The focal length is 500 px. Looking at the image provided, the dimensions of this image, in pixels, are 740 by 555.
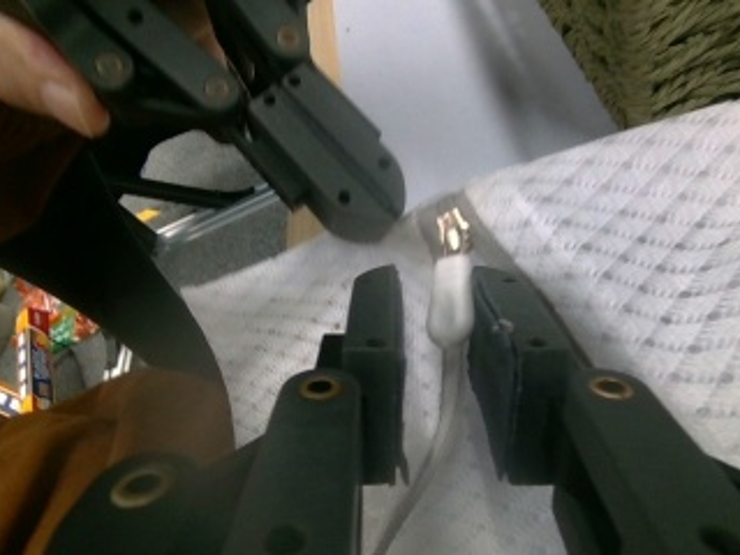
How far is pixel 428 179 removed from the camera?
7.25 inches

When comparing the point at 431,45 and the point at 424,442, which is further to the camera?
the point at 431,45

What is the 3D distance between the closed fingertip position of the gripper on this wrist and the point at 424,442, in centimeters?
3.0

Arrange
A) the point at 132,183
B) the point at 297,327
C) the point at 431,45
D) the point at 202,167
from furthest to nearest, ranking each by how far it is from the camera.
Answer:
1. the point at 202,167
2. the point at 132,183
3. the point at 431,45
4. the point at 297,327

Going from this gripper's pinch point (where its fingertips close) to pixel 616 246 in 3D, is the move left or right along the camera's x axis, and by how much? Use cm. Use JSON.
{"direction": "right", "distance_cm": 5.2}

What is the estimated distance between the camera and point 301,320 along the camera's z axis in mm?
146

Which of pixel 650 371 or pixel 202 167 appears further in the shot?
pixel 202 167

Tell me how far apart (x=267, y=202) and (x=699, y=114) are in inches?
50.79

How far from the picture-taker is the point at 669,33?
0.395 ft

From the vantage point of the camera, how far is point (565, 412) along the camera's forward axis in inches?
2.62

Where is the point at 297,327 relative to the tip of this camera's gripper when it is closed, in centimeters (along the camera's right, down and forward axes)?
(-3.4, 0.8, 3.3)

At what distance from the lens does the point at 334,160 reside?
12.1 cm

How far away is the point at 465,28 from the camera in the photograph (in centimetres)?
22.3

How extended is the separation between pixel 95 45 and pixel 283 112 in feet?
0.138

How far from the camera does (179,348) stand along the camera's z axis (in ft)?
1.329

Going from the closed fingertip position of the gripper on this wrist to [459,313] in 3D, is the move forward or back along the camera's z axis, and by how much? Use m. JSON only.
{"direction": "back", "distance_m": 0.020}

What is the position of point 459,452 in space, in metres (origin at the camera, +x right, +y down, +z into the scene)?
(0.019, 0.038, 0.108)

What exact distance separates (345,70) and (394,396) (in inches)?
8.43

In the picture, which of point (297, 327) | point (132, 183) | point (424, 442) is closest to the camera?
point (424, 442)

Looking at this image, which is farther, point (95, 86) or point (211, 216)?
point (211, 216)

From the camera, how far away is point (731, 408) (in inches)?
4.03

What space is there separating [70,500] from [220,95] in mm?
268

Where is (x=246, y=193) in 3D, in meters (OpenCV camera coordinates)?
(-0.345, -0.236, 1.420)

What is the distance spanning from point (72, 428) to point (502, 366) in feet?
1.151

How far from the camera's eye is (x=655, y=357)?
0.370 feet

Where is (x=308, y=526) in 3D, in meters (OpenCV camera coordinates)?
(-0.006, 0.023, 0.047)

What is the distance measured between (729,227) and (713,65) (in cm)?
4.3
